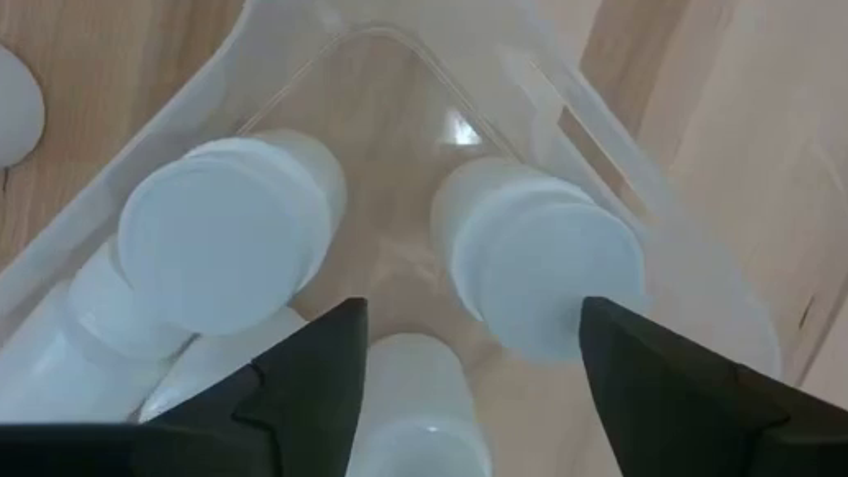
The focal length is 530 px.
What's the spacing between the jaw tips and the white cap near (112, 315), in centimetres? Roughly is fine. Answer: 10
